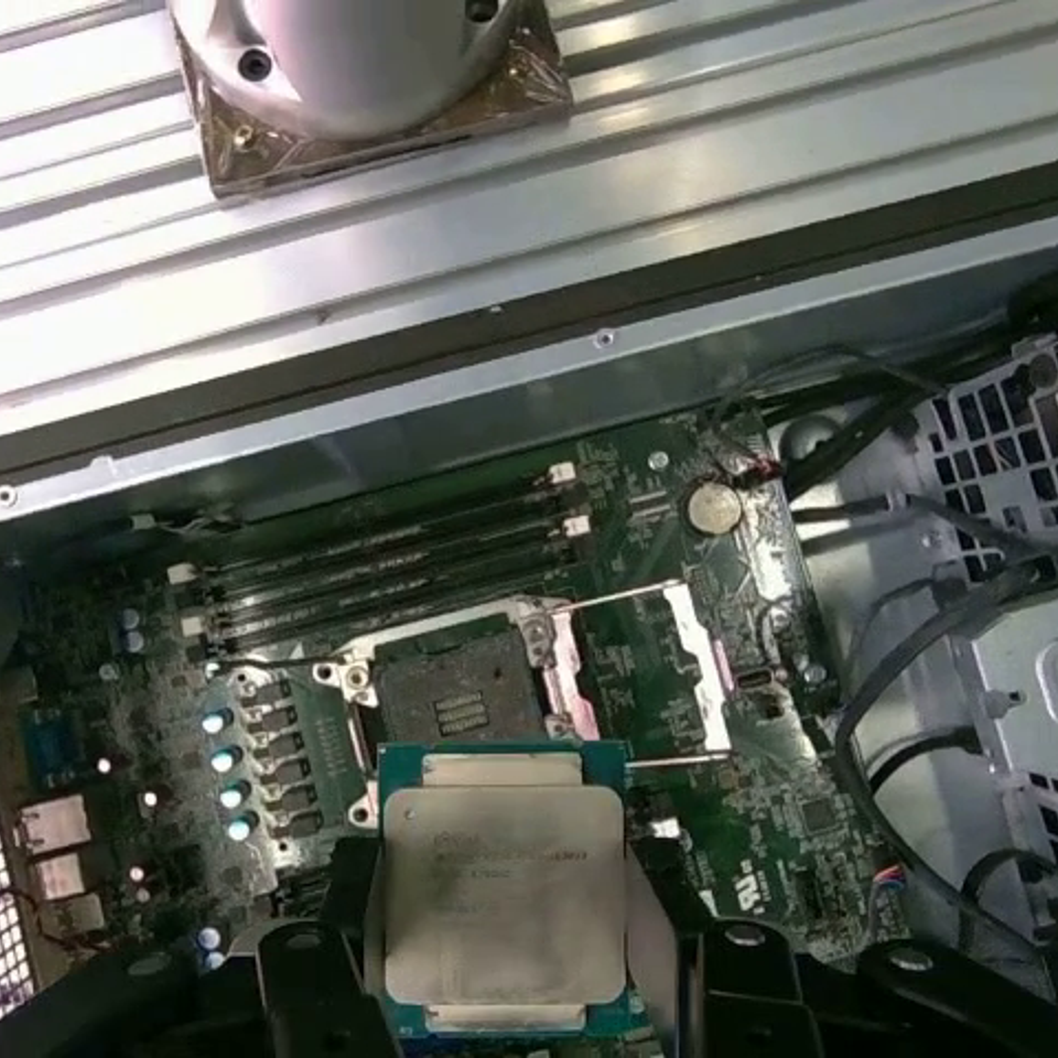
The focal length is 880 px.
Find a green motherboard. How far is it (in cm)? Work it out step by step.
Pixel: (128, 638)
Edges: (23, 824), (831, 673)
Size in the image = √((831 − 23)² + (824 − 673)²) = 822 px
Actual size ≈ 30.1 cm
Depth = focal length × actual size / size in the image = 880 × 30.1 / 822 = 32.2 cm
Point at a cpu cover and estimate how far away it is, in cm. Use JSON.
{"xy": [633, 662], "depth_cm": 33.5}
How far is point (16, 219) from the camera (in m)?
0.379
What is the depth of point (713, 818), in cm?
33.0
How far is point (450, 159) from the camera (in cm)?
37.7
